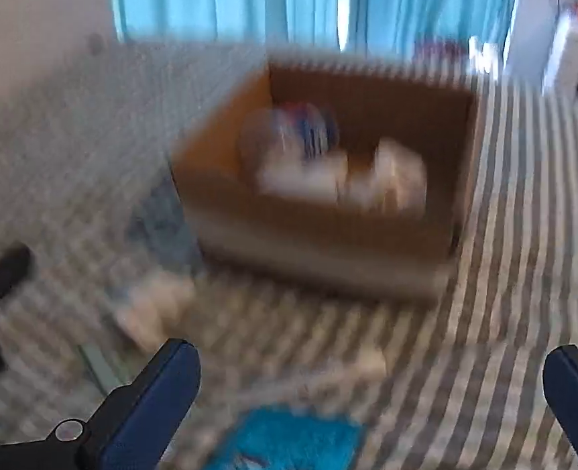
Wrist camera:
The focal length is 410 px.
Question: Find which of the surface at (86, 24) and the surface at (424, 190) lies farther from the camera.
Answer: The surface at (86, 24)

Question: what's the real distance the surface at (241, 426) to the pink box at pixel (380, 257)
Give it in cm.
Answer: Not visible

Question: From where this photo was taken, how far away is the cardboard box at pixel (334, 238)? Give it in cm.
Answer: 27.9 centimetres

